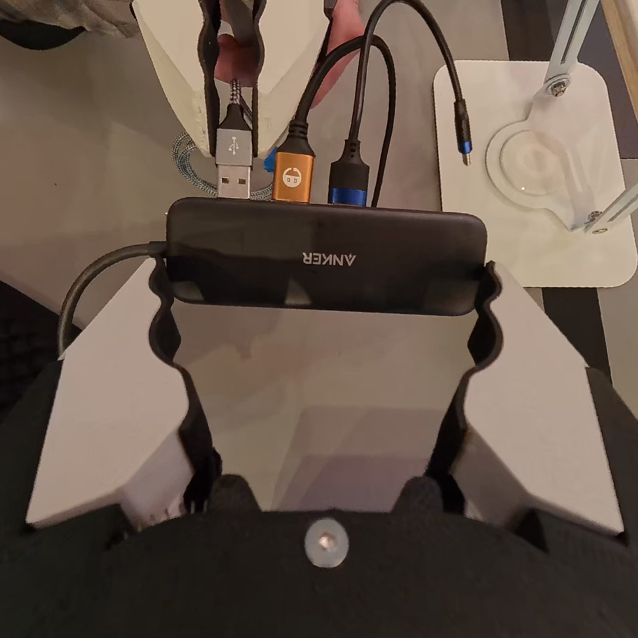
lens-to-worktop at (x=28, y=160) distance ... 32.9 centimetres.
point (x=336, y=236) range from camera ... 13.5 centimetres.
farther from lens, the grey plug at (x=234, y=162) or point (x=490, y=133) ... Point (x=490, y=133).
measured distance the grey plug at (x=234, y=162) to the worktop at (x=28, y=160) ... 31.8 centimetres.
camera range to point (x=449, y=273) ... 13.9 centimetres.
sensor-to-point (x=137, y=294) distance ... 10.5 centimetres.
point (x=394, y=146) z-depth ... 33.1 centimetres.
